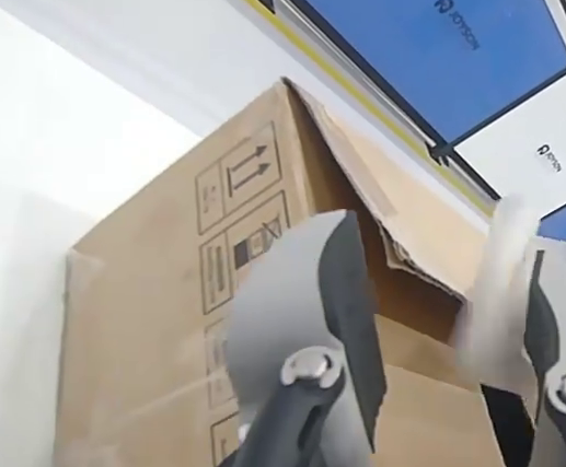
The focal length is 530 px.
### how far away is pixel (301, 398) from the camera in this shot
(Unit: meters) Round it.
Approx. 0.08 m.

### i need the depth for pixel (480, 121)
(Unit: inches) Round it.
Approx. 120 in.

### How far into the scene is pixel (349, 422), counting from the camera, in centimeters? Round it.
Approx. 9 cm.

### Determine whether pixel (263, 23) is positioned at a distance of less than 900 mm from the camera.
Nope.

